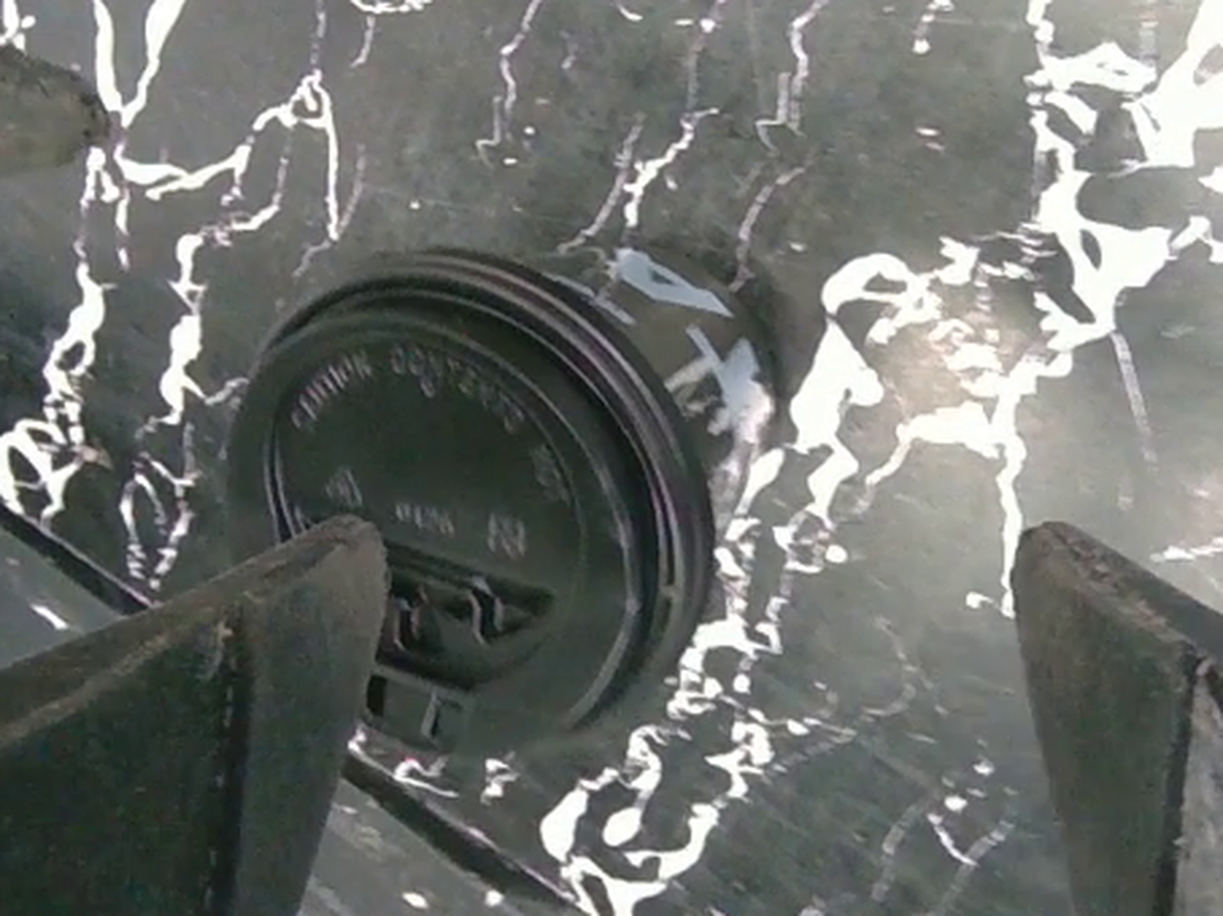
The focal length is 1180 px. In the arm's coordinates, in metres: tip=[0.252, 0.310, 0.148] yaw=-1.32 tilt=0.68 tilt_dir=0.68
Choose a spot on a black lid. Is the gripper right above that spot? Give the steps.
Black lid: pixel (460, 414)
Where the gripper would land: (889, 343)
Error right in the image ≈ -0.047 m
Error up in the image ≈ 0.008 m (as if seen from straight overhead; perspective puts the point's pixel below the landing spot)
Image right, in the arm's axes = (cos(yaw), sin(yaw)) = (cos(-1.32), sin(-1.32)) = (0.248, -0.969)
Image up, in the arm's axes = (-sin(yaw), cos(yaw)) = (0.969, 0.248)
Move = error right * image right + error up * image up = -0.047 * (0.248, -0.969) + 0.008 * (0.969, 0.248) = (-0.004, 0.048) m
Goal = tip + move = (0.252, 0.310) + (-0.004, 0.048) = (0.248, 0.358) m
Length of the move = sqrt((-0.004)^2 + 0.048^2) = 0.048 m
Lined up (within 0.02 m)? 0.048 >= 0.02, so no
